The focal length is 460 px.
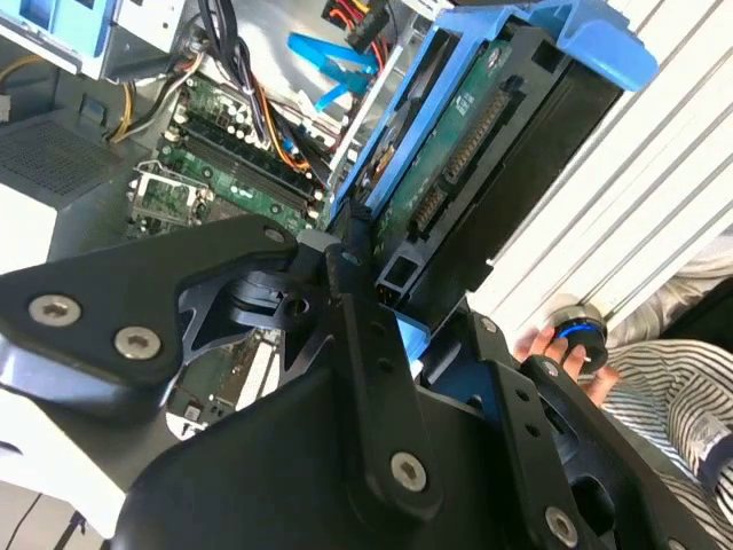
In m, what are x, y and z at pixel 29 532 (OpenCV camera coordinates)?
(-0.914, 0.710, 1.224)

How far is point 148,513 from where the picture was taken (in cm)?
5.3

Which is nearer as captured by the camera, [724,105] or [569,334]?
[724,105]

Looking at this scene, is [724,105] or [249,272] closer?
[249,272]

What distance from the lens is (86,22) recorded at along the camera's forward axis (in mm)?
248

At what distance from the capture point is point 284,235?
116 mm

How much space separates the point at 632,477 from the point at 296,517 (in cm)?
7.2

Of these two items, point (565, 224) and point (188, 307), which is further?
point (565, 224)

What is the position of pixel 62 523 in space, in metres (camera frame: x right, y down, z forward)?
(-0.868, 0.722, 1.288)

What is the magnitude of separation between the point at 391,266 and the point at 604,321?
0.48 meters

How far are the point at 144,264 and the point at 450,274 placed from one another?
76 mm

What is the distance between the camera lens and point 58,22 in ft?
0.82

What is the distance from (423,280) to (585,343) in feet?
1.43

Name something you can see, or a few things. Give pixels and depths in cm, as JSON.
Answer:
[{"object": "disk", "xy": [481, 136], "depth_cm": 11.0}]

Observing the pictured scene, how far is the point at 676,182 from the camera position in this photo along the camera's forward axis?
0.44 meters

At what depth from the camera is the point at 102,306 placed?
0.07 metres

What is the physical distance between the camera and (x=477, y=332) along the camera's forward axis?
0.399 ft

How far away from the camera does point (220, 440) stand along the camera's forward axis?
6.5 cm
